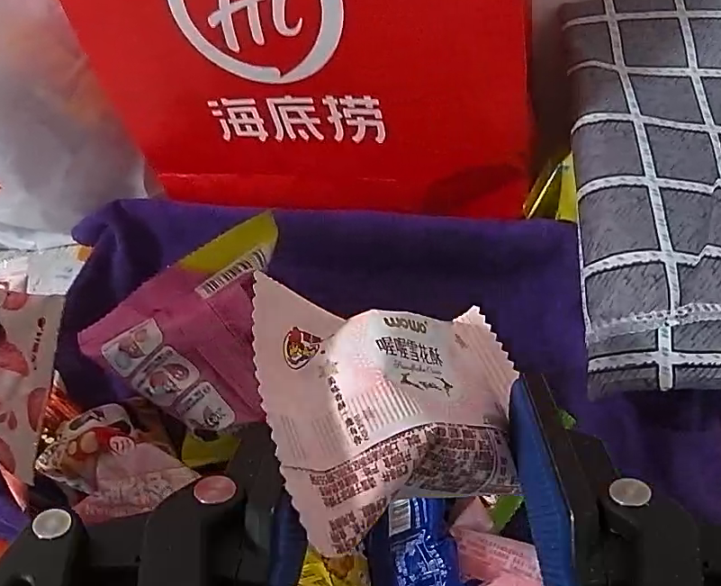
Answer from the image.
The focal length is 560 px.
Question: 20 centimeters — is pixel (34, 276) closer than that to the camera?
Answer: No.

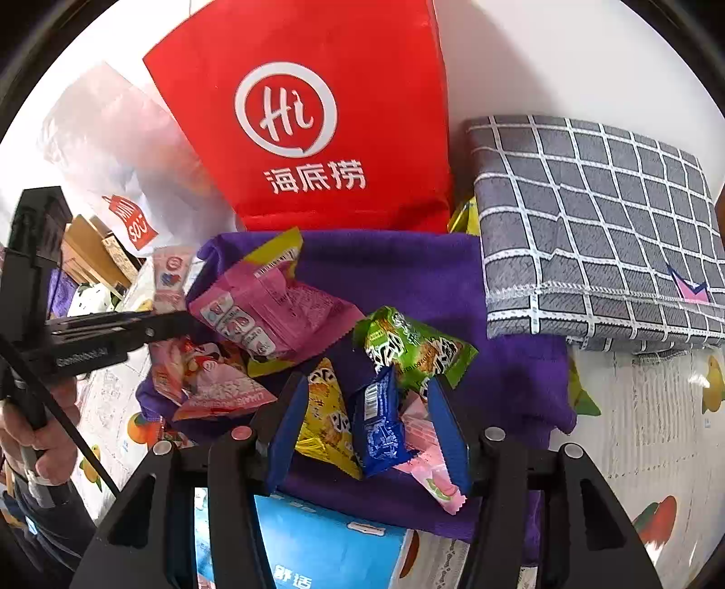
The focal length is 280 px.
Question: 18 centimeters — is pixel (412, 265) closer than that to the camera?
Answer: No.

